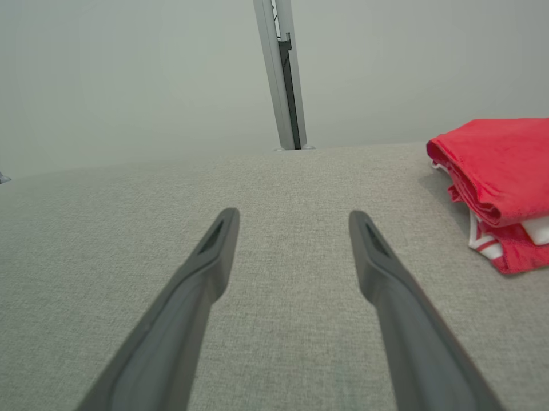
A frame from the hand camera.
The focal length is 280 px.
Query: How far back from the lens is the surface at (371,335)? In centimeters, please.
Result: 16.4
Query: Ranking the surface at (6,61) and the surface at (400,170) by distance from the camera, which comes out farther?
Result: surface at (6,61)
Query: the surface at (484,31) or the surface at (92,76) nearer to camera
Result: surface at (484,31)
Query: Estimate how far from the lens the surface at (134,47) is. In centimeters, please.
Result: 67.4
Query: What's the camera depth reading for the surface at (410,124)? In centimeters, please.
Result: 64.6
